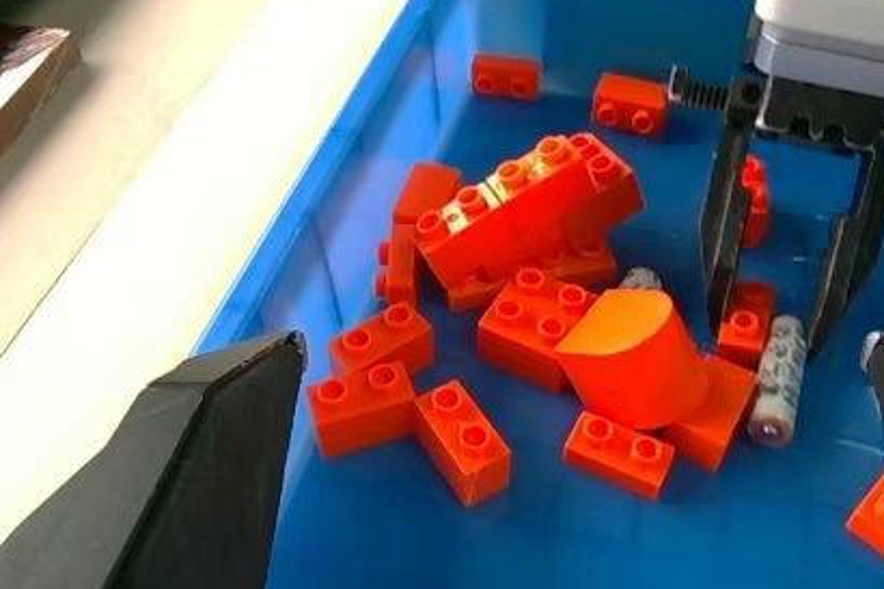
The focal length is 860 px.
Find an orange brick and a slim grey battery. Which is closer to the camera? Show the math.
Orange brick: at (466, 447), depth ≈ 22.4 cm
Slim grey battery: at (783, 359), depth ≈ 25.3 cm
Depths: 22.4 < 25.3
Closer to the camera: orange brick
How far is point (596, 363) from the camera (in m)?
0.231
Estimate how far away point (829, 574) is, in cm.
22.4
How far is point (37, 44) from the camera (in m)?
0.348
